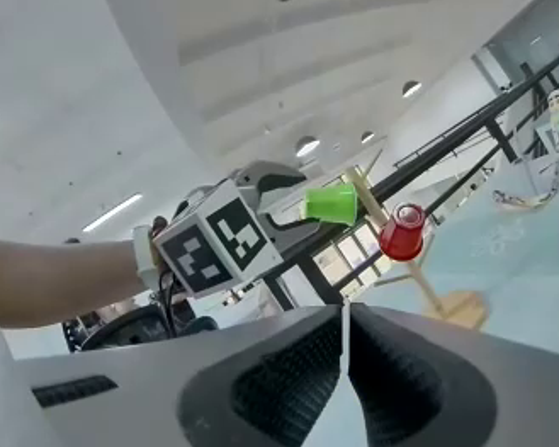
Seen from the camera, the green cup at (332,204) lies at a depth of 15.4 in.
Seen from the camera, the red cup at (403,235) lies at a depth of 13.0 in.
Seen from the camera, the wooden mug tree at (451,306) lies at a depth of 16.5 in.
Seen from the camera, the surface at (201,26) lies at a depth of 104.8 in.
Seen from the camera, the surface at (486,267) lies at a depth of 17.4 in.
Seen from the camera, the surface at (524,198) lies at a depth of 20.3 in.
